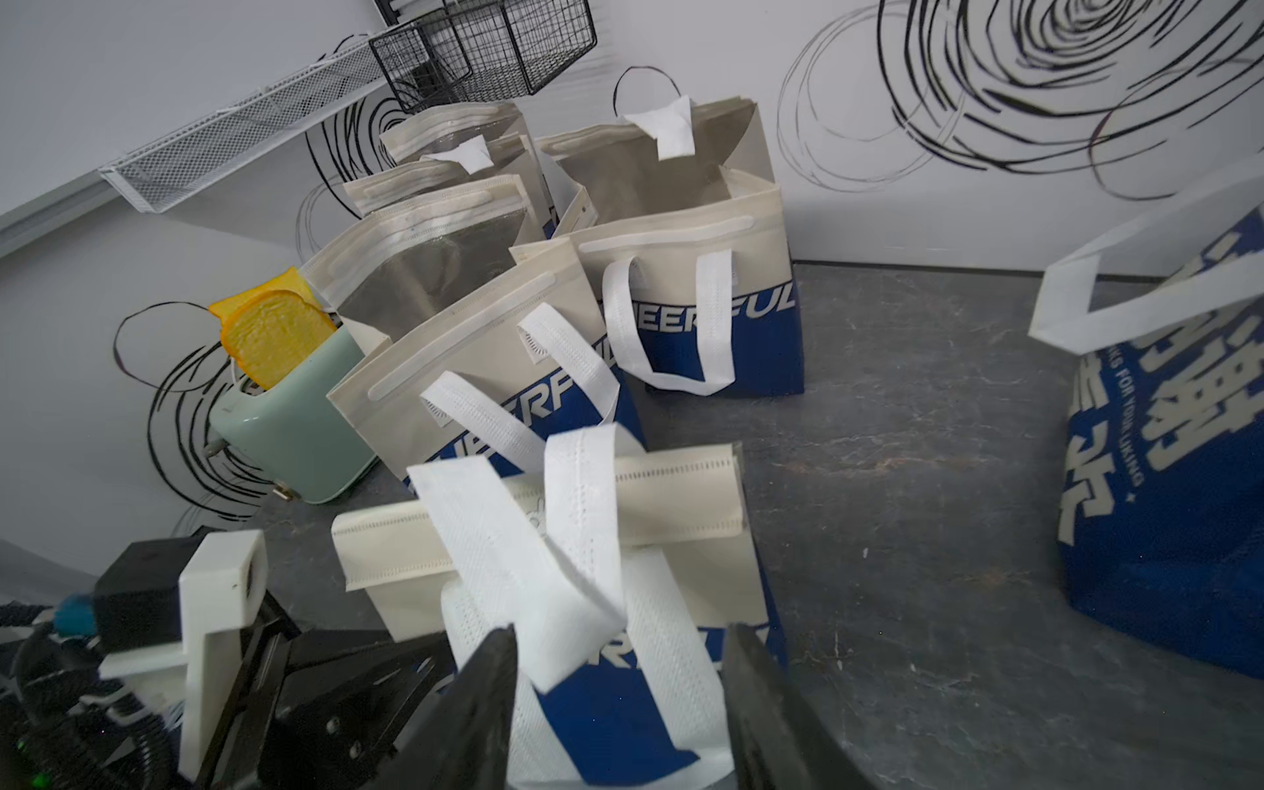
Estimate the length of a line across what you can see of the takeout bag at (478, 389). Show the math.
Actual size ≈ 19.3 cm
Edges: (362, 437), (606, 337)
Size in pixels = √((606 − 362)² + (437 − 337)²) = 264 px
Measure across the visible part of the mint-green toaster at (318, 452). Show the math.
Actual size ≈ 15.9 cm
Edges: (282, 379), (339, 493)
Size in pixels = √((339 − 282)² + (493 − 379)²) = 127 px
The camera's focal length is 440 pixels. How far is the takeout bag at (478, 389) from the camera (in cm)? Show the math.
Depth = focal length × actual size ÷ size in pixels = 440 × 19.3 ÷ 264 = 32.2 cm
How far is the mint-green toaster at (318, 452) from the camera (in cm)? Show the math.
Depth = focal length × actual size ÷ size in pixels = 440 × 15.9 ÷ 127 = 55.1 cm
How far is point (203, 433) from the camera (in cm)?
65.9
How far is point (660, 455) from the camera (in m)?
0.175
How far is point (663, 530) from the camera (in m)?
0.180
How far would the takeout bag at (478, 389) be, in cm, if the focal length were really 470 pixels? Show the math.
Depth = focal length × actual size ÷ size in pixels = 470 × 19.3 ÷ 264 = 34.4 cm
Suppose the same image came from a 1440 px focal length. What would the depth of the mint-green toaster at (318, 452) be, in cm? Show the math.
Depth = focal length × actual size ÷ size in pixels = 1440 × 15.9 ÷ 127 = 180.3 cm
